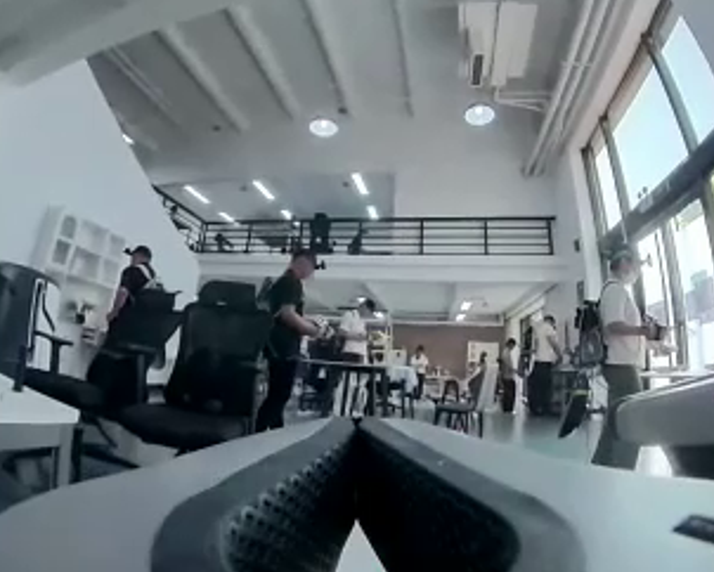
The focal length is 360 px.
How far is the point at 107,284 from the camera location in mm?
3826

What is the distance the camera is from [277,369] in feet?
9.446

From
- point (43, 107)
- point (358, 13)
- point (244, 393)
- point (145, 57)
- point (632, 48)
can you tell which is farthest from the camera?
point (145, 57)

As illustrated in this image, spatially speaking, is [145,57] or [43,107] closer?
[43,107]

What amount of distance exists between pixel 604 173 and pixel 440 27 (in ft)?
12.340

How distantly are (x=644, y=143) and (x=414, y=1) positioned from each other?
159.09 inches

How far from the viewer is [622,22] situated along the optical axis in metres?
3.145

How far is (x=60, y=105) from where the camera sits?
288.3 centimetres

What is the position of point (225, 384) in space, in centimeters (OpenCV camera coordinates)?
(-68.8, 52.8, 180.3)

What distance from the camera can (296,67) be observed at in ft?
20.904

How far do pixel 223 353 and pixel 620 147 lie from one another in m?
6.055

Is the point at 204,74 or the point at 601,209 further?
the point at 204,74

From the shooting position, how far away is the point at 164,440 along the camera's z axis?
4.410ft

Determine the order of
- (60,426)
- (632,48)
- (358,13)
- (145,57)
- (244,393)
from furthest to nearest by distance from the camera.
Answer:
(145,57), (358,13), (632,48), (244,393), (60,426)

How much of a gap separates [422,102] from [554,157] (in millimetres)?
2972

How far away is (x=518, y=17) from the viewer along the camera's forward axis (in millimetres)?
3933

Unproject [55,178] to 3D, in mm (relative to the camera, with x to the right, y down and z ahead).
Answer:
(-3252, -1085, 3021)

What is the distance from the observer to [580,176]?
5658 millimetres

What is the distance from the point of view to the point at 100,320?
358.3 centimetres

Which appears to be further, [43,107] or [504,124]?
[504,124]

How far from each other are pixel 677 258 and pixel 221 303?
4.812 meters

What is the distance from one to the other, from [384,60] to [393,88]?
0.761 m

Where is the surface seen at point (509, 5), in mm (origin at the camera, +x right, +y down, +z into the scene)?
(2125, -3787, 3781)
